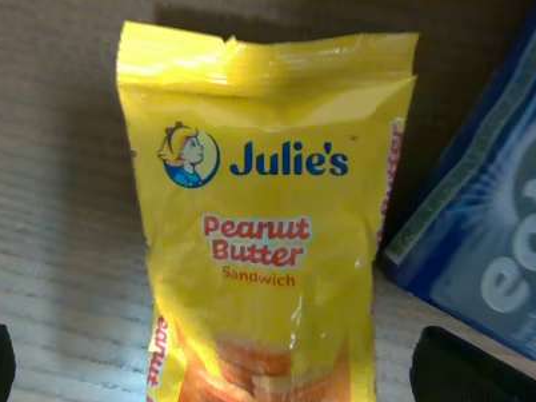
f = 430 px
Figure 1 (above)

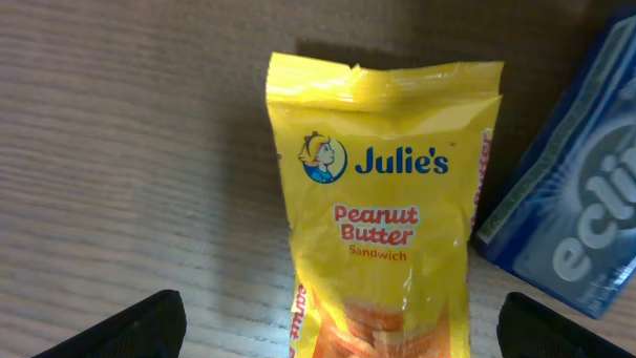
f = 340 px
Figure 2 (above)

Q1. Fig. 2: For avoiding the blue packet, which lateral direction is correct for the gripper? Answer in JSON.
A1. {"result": "left"}

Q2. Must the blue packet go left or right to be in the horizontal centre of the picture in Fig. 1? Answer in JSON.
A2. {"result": "left"}

